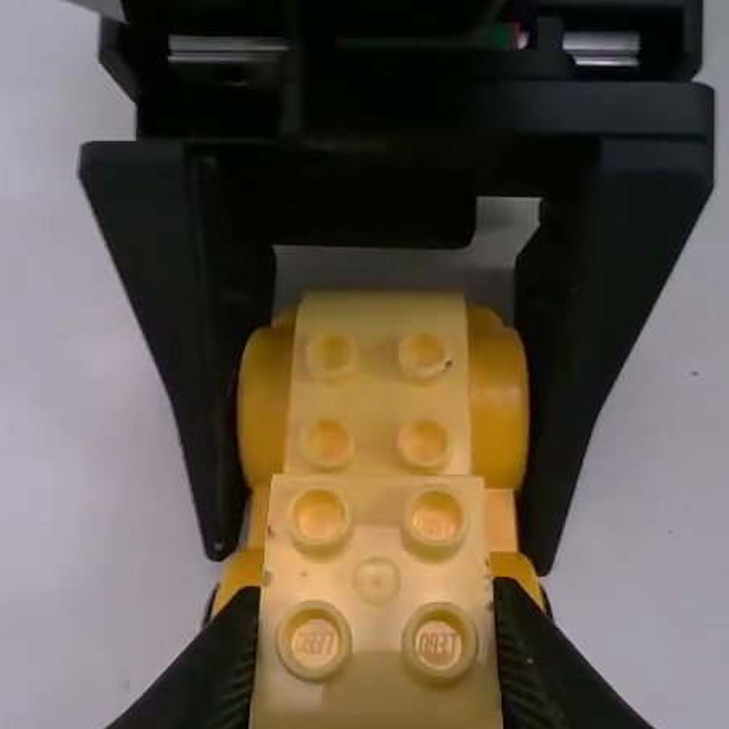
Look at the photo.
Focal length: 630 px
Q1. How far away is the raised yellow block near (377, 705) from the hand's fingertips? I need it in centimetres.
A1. 1.6 centimetres.

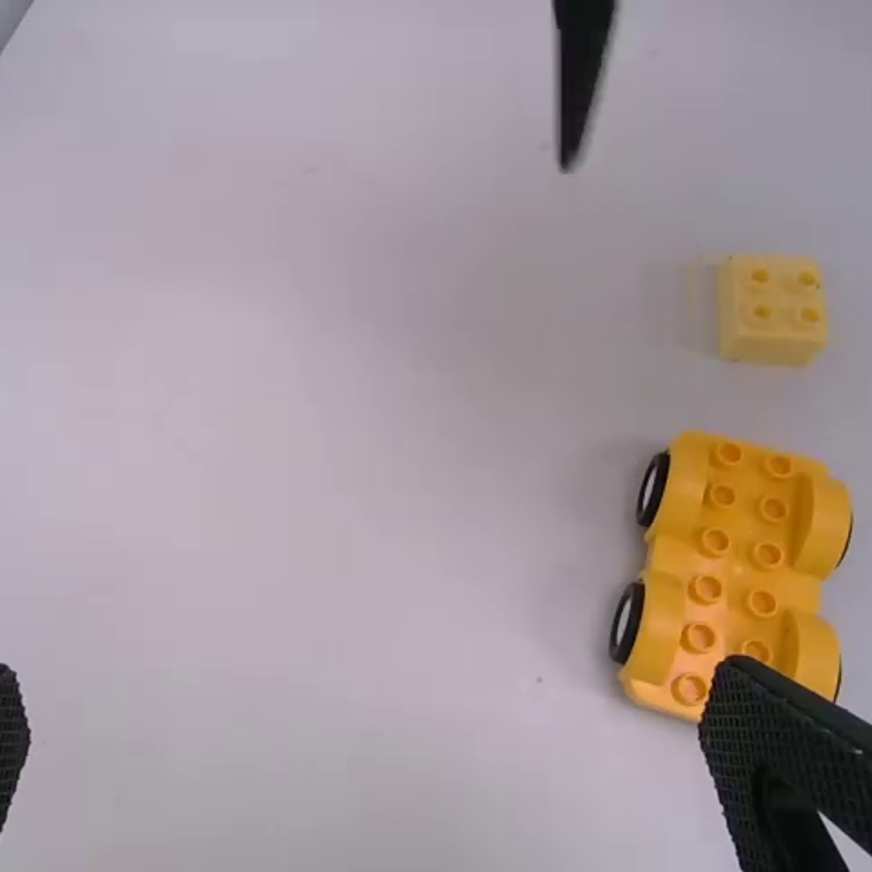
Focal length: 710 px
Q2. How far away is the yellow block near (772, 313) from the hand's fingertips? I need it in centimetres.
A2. 24.5 centimetres.

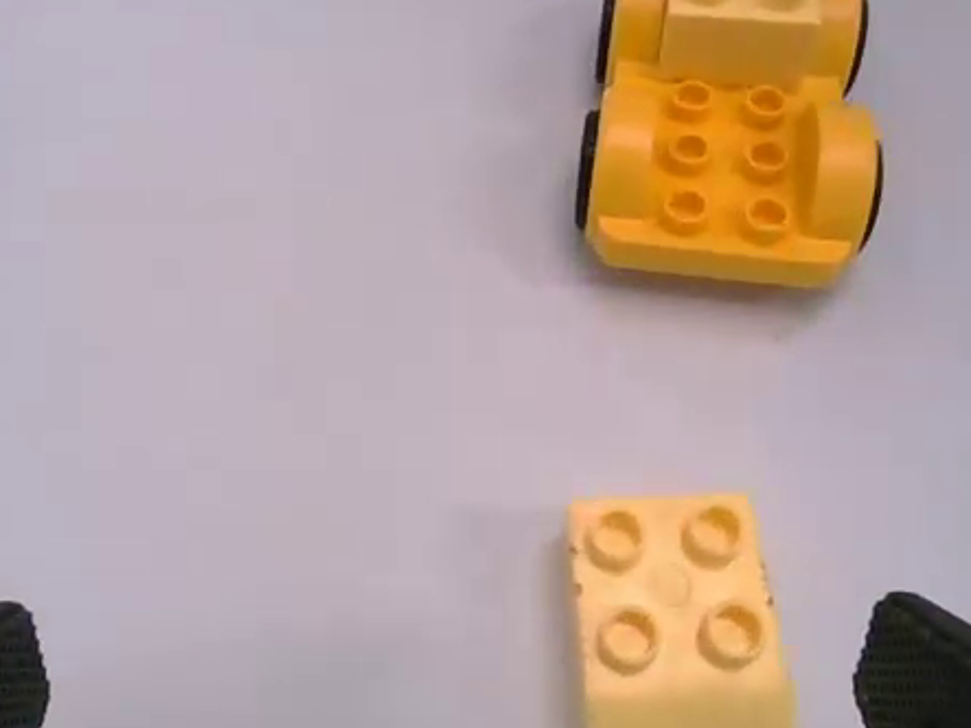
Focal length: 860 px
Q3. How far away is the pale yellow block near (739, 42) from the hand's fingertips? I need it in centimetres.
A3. 14.8 centimetres.

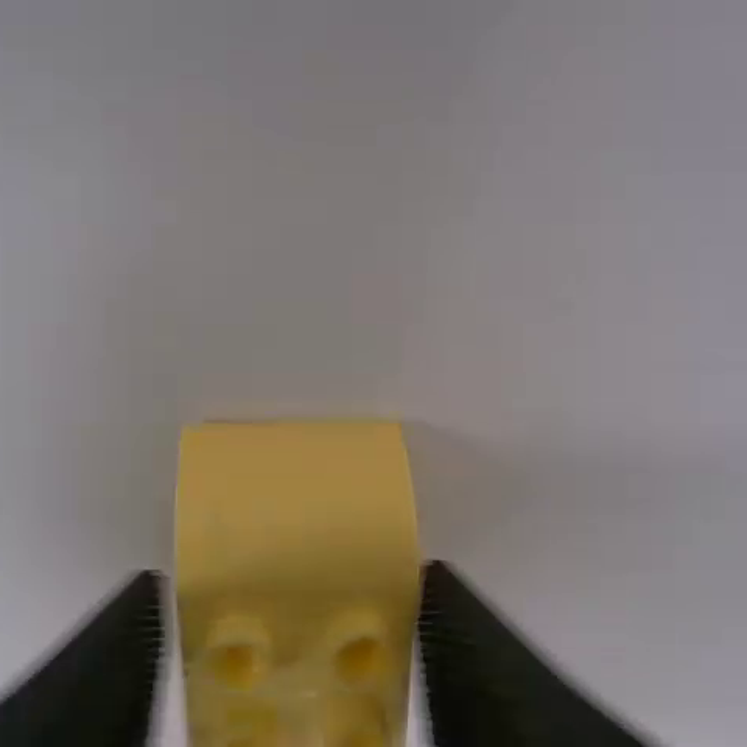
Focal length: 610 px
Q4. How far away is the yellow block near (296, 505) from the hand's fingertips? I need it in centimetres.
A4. 2.5 centimetres.

